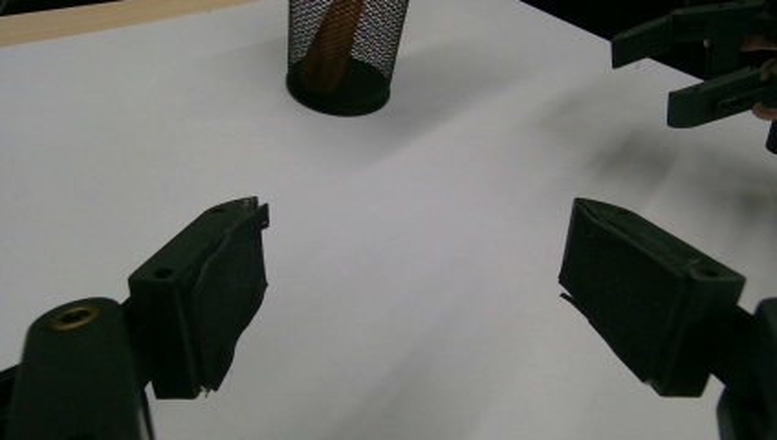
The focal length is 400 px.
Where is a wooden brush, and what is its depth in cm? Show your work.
Location: (325, 59)
Edge pixels: (314, 38), (351, 51)
Size in the image = √((351 - 314)² + (51 - 38)²) = 39 px
Physical size ≈ 2.5 cm
Distance = focal length · physical size / size in the image = 400 · 2.5 / 39 = 25.6 cm
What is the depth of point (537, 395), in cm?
18.0
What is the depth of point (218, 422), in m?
0.150
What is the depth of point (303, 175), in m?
0.247
